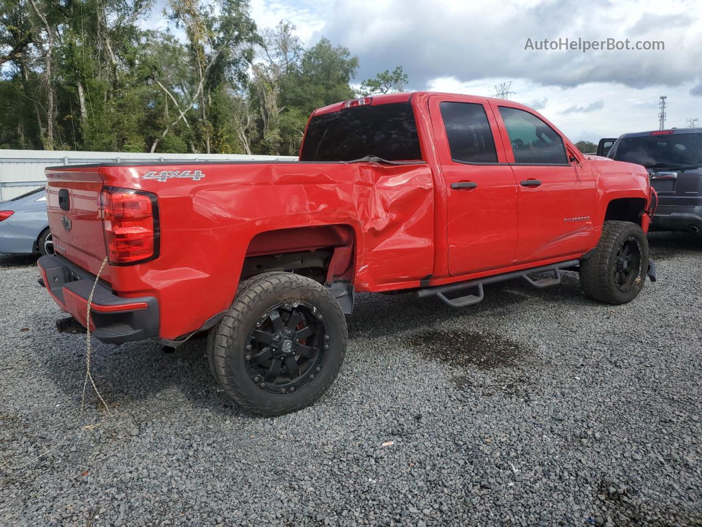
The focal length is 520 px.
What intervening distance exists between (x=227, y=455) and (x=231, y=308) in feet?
2.57

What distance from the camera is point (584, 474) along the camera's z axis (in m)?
2.56

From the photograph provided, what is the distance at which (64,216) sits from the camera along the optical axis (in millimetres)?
3281

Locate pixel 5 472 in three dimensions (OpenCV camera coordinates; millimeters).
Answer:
(-1741, 1053, 2627)

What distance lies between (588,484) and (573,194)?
289cm

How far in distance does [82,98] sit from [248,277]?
32.0 m

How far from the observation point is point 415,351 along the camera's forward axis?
4.22 m

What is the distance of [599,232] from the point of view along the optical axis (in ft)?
16.5

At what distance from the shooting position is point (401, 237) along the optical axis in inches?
139

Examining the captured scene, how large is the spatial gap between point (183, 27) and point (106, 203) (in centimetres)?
3978

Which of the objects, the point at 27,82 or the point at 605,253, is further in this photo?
the point at 27,82

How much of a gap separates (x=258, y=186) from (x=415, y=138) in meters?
1.46

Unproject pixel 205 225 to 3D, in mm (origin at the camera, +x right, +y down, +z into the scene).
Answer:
(-757, -196, 2717)

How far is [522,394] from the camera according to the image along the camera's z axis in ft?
11.2

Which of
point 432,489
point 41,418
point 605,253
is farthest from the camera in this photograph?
point 605,253

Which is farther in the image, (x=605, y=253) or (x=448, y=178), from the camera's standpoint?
(x=605, y=253)

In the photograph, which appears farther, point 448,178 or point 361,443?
point 448,178

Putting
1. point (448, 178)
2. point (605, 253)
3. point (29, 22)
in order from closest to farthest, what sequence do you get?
1. point (448, 178)
2. point (605, 253)
3. point (29, 22)

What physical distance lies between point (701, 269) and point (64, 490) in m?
7.85

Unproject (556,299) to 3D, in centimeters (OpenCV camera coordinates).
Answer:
(226, 39, 571)

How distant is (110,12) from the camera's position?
32.2 meters

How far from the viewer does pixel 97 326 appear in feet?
8.77

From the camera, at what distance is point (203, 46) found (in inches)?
1501
